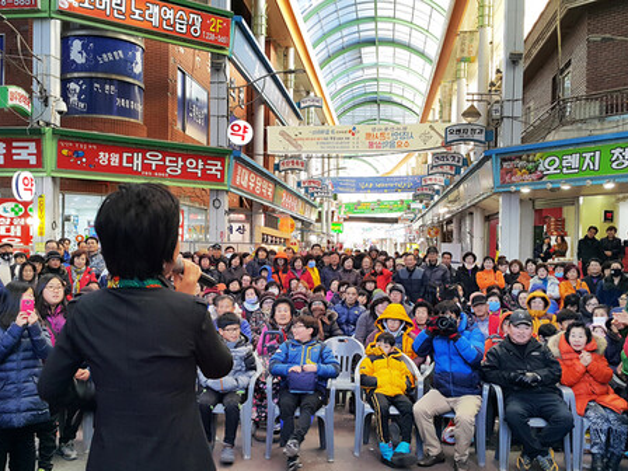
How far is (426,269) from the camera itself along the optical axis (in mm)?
11544

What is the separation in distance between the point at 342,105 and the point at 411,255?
49484 mm

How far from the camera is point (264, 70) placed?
2094 cm

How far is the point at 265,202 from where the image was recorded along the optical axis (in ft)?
73.4

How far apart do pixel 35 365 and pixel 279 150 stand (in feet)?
46.4

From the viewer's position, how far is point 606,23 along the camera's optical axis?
15334mm

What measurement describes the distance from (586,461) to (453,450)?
1276mm

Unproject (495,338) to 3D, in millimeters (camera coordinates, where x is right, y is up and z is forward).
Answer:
(2255, -1285, 7106)

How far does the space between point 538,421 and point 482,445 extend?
58 cm

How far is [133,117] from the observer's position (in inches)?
596

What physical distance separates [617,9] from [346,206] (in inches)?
1505

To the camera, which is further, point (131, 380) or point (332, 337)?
point (332, 337)

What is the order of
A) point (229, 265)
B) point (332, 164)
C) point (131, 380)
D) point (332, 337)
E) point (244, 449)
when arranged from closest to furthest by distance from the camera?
point (131, 380), point (244, 449), point (332, 337), point (229, 265), point (332, 164)

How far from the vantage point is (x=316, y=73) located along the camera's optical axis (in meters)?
37.4

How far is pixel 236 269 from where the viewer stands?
11667 mm

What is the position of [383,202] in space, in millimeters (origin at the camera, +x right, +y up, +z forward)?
(6242, 2991, 50961)

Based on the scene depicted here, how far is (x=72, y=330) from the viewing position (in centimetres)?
197

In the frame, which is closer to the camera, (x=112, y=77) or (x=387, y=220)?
(x=112, y=77)

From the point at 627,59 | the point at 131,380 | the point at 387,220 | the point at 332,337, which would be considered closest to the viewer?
the point at 131,380

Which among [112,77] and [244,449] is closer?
[244,449]

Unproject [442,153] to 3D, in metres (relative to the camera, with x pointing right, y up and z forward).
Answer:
(4.60, 2.96, 20.43)

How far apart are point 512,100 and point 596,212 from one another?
4306 millimetres

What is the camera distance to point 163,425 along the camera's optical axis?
1916 mm
